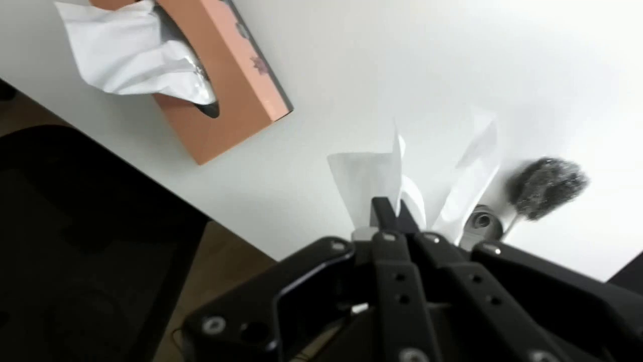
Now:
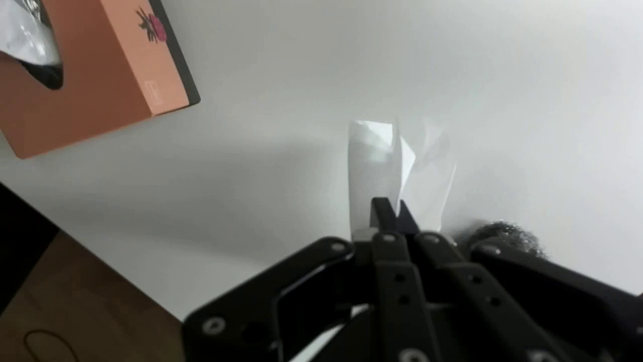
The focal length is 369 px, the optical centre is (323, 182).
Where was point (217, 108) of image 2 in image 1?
[305, 112]
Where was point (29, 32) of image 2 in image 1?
[199, 86]
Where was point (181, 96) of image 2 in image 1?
[283, 107]
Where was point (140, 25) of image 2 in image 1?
[254, 66]
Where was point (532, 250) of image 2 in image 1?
[576, 175]
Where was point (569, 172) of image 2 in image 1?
[601, 105]
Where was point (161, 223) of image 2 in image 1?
[278, 203]
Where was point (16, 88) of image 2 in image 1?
[194, 121]
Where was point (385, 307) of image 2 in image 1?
on the gripper
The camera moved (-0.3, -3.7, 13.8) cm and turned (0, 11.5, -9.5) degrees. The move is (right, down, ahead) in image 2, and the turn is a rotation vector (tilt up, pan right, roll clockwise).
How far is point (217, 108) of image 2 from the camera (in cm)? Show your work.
Match in image 1: (305, 112)
Lens distortion: small
With the camera's turn undone = (305, 112) rotated by (0, -11.5, 9.5) degrees = (242, 102)
Disparity in x = 242 - 217 = 25 px
Pixels from centre = 242 - 323 = -81 px
Depth = (focal length * move right - pixels from centre * move ahead) / disparity = (369 * (-0.3) - (-81) * 13.8) / 25 = (-110.7 - (-1117.8)) / 25 = 1007.1 / 25 = 40.3 cm
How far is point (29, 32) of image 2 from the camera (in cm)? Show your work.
Match in image 1: (199, 86)
Lens distortion: small
With the camera's turn undone = (199, 86) rotated by (0, -11.5, 9.5) degrees = (130, 50)
Disparity in x = 130 - 29 = 101 px
Pixels from centre = 130 - 323 = -193 px
Depth = (focal length * move right - pixels from centre * move ahead) / disparity = (369 * (-0.3) - (-193) * 13.8) / 101 = (-110.7 - (-2663.4)) / 101 = 2552.7 / 101 = 25.3 cm
